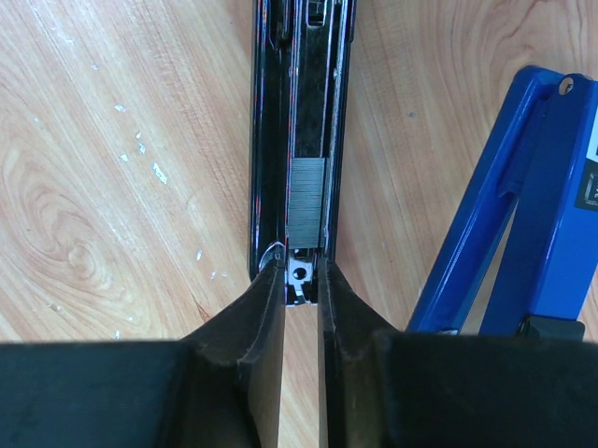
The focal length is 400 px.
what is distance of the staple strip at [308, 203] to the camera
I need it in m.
~0.142 m
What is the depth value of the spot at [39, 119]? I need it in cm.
~14.0 cm
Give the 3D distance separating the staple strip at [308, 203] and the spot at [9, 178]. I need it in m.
~0.111 m
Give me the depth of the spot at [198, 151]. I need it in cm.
~15.2 cm
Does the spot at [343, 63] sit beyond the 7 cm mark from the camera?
yes
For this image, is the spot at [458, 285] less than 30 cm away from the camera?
yes
